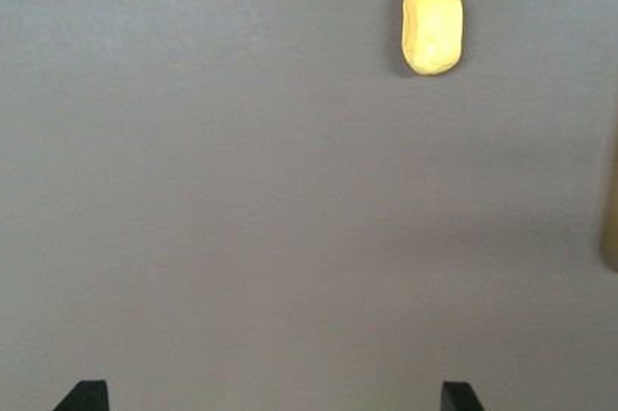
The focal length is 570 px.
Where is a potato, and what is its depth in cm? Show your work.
Location: (431, 39)
Edge pixels: (403, 25), (461, 28)
Apparent span = √((461 − 403)² + (28 − 25)²) = 58 px
Real span ≈ 5.7 cm
Distance from the camera = focal length × real span ÷ apparent span = 570 × 5.7 ÷ 58 = 56.0 cm
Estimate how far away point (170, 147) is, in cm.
64.3
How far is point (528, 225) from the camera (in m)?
0.640
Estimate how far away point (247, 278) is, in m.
0.676
